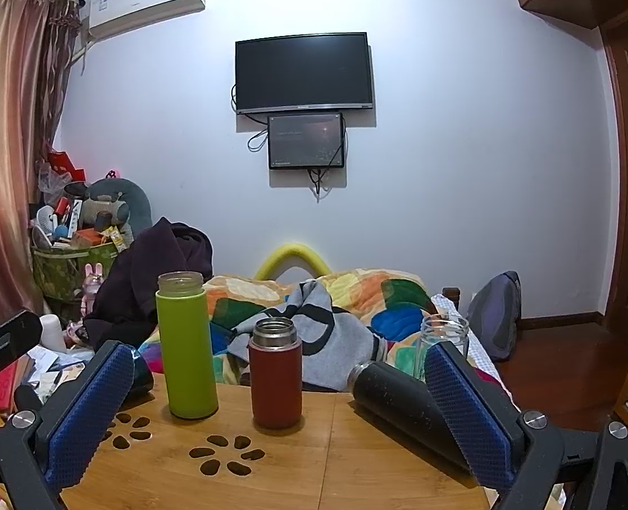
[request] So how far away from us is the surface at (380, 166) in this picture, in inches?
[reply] 71.6 in.
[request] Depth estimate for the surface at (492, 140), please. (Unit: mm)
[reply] 1728 mm.
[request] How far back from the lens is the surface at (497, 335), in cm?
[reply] 160.7 cm.
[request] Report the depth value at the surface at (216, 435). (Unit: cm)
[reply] 35.6 cm.
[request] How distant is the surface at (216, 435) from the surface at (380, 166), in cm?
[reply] 168.4 cm.
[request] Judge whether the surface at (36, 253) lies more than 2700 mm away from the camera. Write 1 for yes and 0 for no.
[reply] 0
